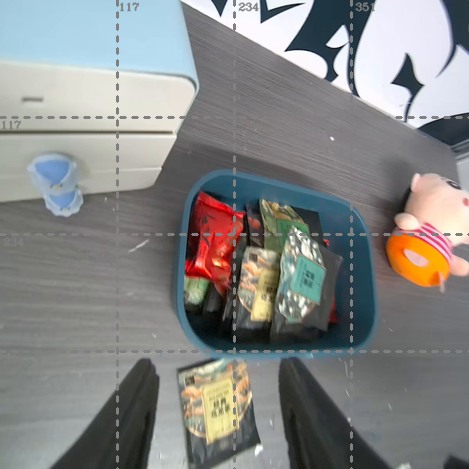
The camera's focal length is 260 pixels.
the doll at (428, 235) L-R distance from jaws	Right: 32 cm
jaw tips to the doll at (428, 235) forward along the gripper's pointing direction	28 cm
